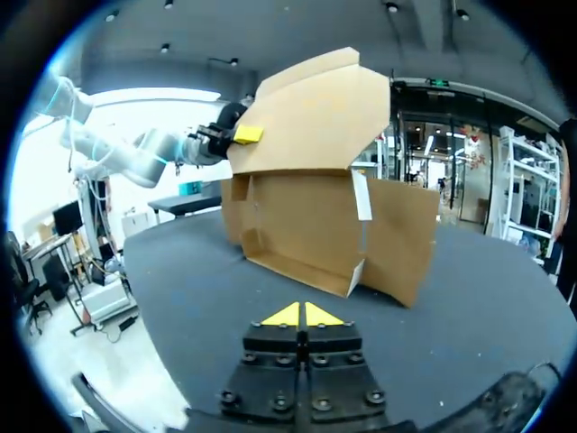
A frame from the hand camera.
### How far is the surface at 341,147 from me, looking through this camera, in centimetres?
Its depth is about 15.9 cm.

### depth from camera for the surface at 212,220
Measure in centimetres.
I'd estimate 61.3 cm.

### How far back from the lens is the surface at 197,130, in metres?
0.242 m or so.

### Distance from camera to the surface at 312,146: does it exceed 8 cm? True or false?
True

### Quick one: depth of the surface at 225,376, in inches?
The surface at 225,376 sits about 4.3 in away.

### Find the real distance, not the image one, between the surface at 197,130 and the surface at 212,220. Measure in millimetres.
approx 418 mm

